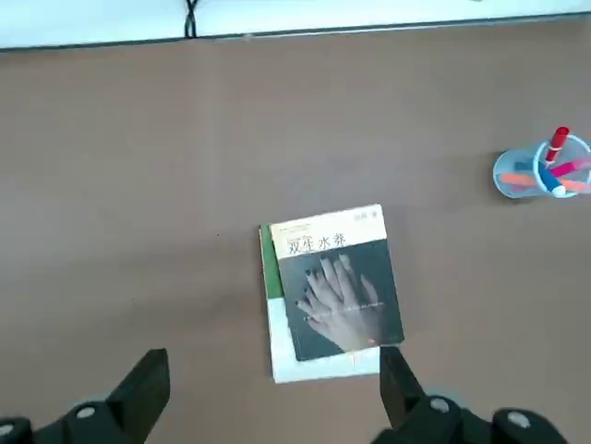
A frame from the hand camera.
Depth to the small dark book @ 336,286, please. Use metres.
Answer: 0.530 metres
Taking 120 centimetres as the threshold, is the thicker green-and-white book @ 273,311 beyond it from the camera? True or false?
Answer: False
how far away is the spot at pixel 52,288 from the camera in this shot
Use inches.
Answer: 21.8 inches
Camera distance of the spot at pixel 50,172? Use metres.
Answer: 0.551 metres
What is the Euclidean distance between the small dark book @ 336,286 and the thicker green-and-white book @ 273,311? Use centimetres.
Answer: 10.2 centimetres
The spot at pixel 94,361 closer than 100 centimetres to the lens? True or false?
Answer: True
